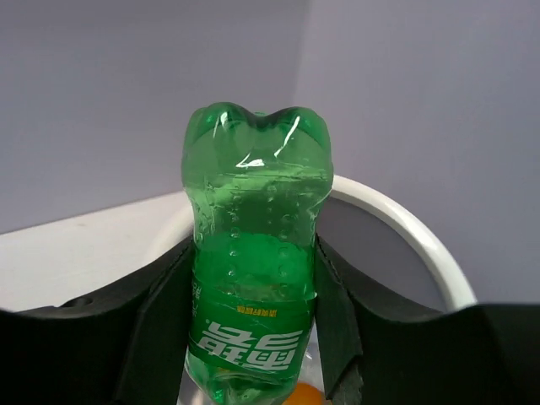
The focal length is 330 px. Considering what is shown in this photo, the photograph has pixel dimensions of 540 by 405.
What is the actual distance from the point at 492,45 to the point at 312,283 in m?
0.257

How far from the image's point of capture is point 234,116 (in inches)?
4.23

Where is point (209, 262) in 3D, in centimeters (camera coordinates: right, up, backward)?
(-2.1, -1.9, -11.3)

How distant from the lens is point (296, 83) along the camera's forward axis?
0.547 m

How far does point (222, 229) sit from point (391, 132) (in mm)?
325

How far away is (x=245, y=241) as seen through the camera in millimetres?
110

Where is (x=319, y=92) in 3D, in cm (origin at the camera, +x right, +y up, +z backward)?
(7.4, 17.3, -49.6)

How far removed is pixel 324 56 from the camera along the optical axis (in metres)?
0.460

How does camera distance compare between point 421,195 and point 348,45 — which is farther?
point 348,45

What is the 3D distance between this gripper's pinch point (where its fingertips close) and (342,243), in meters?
0.226

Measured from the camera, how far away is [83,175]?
0.514m

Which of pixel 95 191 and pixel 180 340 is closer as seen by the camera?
pixel 180 340

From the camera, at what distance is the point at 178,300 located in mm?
109

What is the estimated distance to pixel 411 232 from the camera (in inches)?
11.33

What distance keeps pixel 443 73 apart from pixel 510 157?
0.096m

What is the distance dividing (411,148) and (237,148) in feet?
1.002

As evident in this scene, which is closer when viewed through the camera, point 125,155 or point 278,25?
point 278,25

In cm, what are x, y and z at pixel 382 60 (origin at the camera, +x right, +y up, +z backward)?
(12.4, 16.2, -36.2)

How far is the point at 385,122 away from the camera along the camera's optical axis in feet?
1.262

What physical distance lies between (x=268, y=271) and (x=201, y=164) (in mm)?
41

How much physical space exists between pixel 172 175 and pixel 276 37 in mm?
290

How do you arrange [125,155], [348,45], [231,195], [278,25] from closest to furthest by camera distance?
[231,195] < [348,45] < [278,25] < [125,155]

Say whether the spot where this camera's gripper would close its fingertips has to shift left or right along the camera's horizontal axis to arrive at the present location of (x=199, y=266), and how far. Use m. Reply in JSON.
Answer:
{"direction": "left", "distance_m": 0.019}

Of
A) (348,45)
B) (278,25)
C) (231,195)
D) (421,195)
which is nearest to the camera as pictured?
(231,195)

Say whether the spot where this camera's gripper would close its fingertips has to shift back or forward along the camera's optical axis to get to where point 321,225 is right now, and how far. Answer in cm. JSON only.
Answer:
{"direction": "forward", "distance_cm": 20.2}

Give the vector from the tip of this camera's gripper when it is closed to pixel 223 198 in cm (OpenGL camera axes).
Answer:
(-0.9, 1.9, 4.3)

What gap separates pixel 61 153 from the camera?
18.54 inches
